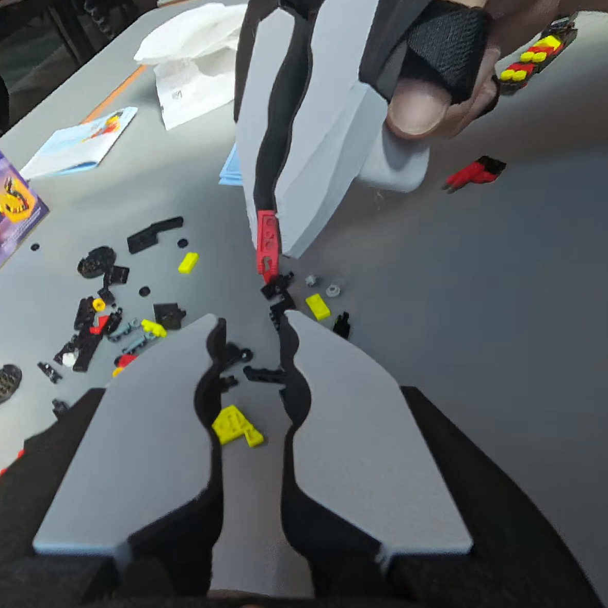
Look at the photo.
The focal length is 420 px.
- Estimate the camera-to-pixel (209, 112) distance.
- 443 millimetres.
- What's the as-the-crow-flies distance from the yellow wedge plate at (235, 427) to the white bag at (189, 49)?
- 408 millimetres.
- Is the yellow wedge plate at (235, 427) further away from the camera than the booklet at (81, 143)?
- No.
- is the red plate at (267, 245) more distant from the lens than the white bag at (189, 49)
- No.
